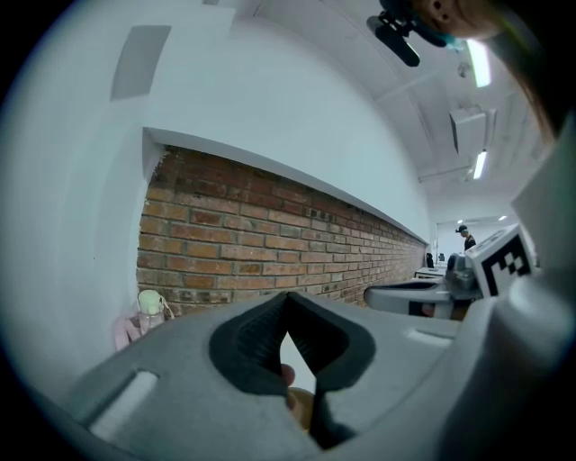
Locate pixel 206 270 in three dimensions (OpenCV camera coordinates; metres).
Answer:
(-0.297, 0.151, 0.443)

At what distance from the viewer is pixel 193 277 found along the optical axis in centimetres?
41.6

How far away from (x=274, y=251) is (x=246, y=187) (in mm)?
297

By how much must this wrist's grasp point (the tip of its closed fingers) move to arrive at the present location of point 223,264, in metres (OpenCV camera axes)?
(-0.250, 0.078, 0.366)

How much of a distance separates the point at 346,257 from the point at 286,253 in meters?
0.468

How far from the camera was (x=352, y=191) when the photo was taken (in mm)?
667

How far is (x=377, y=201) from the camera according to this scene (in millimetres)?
832

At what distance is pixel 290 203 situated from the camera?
0.643 metres

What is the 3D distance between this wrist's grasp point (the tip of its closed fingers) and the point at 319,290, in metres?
0.687

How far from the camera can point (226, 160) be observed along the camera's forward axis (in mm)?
493

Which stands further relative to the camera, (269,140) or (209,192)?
(209,192)

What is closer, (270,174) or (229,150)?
(229,150)

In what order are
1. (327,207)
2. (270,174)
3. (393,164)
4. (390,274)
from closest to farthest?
(270,174) → (327,207) → (393,164) → (390,274)

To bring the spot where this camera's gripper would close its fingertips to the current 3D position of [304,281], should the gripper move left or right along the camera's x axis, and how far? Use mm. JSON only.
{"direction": "right", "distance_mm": 77}

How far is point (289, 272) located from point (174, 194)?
0.572 metres

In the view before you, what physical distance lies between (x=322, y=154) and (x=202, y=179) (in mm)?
515

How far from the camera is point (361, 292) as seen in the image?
0.947 m

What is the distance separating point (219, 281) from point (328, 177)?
0.625 meters

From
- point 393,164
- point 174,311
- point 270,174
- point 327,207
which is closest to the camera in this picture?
point 174,311

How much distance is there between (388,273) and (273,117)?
5.673 ft

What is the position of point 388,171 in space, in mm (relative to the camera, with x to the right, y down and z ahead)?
(903, -521, 1008)

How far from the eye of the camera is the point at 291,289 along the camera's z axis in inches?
24.38

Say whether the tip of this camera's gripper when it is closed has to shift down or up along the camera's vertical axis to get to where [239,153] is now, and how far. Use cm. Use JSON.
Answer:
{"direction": "up", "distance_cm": 30.8}

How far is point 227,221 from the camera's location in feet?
1.615

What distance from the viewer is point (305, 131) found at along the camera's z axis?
0.510m

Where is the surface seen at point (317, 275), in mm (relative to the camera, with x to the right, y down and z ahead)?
(159, 249, 707)

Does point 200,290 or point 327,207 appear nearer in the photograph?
point 200,290
